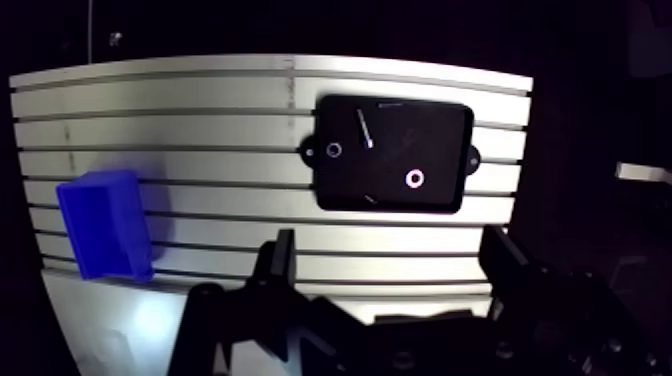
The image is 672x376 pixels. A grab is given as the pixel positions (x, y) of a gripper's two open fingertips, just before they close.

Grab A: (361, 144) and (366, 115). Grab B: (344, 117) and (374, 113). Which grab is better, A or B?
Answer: B

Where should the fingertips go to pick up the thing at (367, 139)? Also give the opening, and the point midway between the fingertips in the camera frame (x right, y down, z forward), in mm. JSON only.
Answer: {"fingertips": [[349, 132], [379, 128]], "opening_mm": 39, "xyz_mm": [54, -78, 483]}

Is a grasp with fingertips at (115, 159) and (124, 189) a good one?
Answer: No

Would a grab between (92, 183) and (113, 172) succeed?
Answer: No

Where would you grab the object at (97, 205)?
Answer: [[92, 160], [104, 195]]

